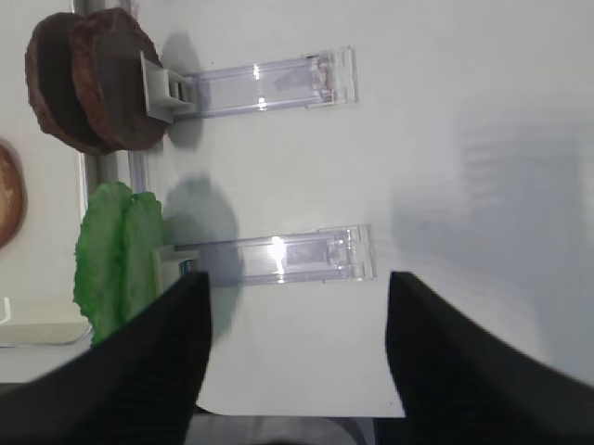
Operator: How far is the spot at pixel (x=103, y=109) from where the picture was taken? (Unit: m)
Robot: 0.260 metres
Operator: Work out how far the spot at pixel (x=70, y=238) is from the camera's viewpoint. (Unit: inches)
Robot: 14.3 inches
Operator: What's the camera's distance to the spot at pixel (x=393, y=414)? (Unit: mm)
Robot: 318 millimetres
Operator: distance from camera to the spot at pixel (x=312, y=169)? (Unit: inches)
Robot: 12.8 inches
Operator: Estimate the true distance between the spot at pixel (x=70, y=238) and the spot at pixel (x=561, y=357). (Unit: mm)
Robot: 366 millimetres
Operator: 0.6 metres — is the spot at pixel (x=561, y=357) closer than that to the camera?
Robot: yes
